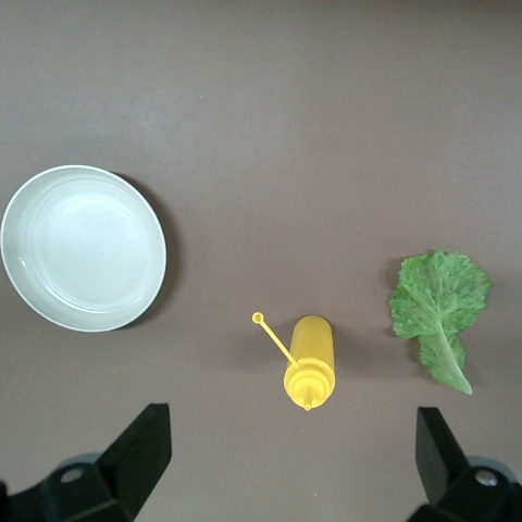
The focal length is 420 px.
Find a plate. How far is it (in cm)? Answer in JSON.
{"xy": [84, 250], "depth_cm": 51.4}
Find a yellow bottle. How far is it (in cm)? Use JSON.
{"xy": [308, 380], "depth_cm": 37.8}
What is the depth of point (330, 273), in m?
0.514
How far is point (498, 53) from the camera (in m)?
0.463
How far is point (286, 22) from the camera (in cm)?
46.6
